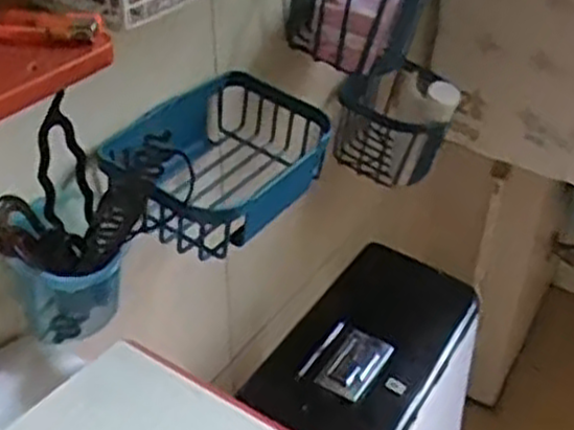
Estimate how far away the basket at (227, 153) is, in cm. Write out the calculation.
Opposite edges: (134, 233), (317, 108)
Real size: about 18.3 cm
Size in pixels = sqrt((317 - 134)^2 + (233 - 108)^2) = 222 px
Focal length: about 800 px
Depth = focal length * real size / size in pixels = 800 * 18.3 / 222 = 65.9 cm
